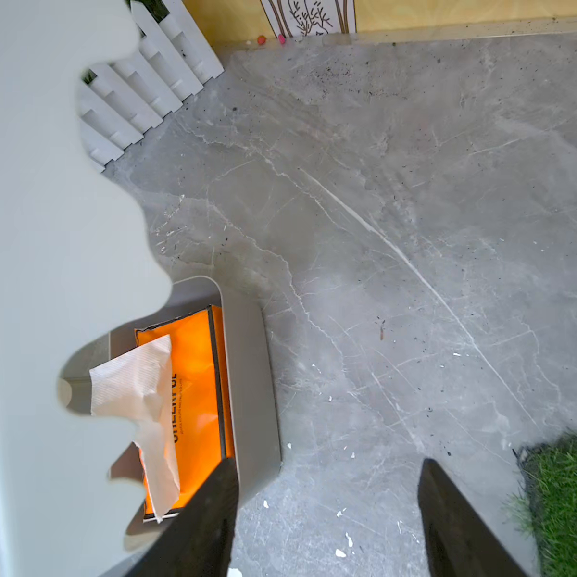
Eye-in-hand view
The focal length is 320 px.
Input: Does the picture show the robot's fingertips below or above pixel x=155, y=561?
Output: The robot's fingertips appear above pixel x=155, y=561 in the picture.
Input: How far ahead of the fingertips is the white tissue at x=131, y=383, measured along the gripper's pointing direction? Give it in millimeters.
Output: Around 138 millimeters to go.
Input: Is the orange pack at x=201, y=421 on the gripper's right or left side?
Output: Left, that's it.
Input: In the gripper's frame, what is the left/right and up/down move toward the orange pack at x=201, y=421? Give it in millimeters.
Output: It's 103 millimeters left and 128 millimeters down.
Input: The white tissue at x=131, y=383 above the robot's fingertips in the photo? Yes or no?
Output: Yes.
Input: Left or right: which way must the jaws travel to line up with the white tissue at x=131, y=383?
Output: Going by the photo, left.
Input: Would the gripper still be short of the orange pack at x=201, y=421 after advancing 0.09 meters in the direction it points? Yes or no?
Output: yes
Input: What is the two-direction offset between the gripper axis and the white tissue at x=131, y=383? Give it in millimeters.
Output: Go 155 millimeters left and 92 millimeters down.
